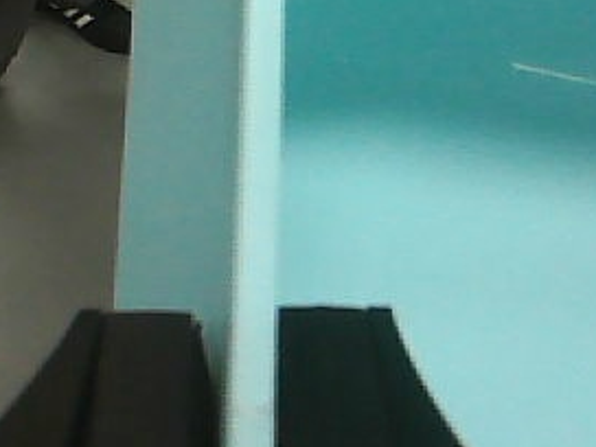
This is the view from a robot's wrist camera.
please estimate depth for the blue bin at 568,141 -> Maybe 25.3 cm.
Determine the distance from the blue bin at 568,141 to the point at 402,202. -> Looks like 4.2 cm.
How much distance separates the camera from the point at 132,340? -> It's roughly 11.0 cm from the lens.
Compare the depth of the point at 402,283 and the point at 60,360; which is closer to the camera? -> That's the point at 60,360.
